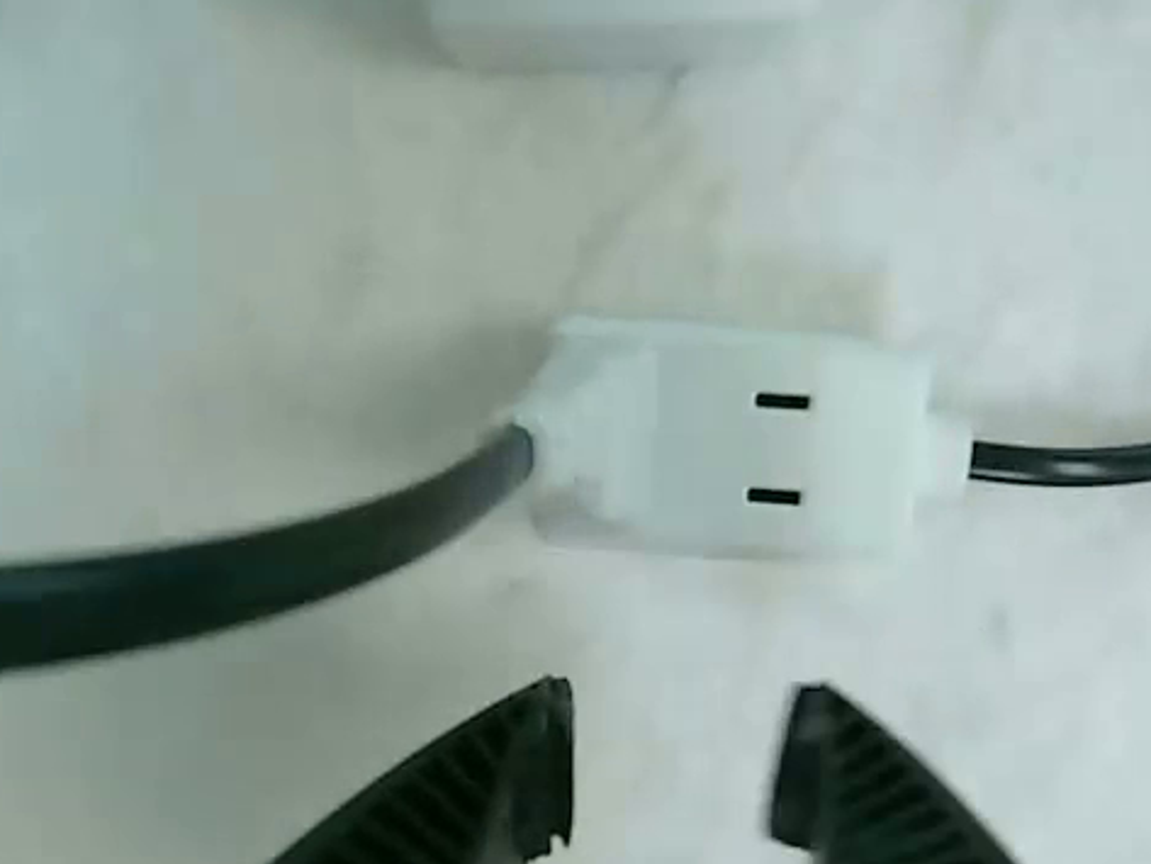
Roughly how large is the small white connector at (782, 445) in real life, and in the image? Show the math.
Physical span: about 5.9 cm
Endpoints: (526, 426), (967, 459)
Apparent span = sqrt((967 - 526)^2 + (459 - 426)^2) = 442 px
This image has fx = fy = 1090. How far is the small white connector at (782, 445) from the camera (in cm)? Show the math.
Depth = focal length * physical span / apparent span = 1090 * 5.9 / 442 = 14.5 cm
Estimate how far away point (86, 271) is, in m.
0.15
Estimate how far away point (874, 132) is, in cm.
14.6
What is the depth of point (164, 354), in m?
0.15
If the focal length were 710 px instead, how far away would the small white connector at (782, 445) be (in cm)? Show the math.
Depth = focal length * physical span / apparent span = 710 * 5.9 / 442 = 9.5 cm
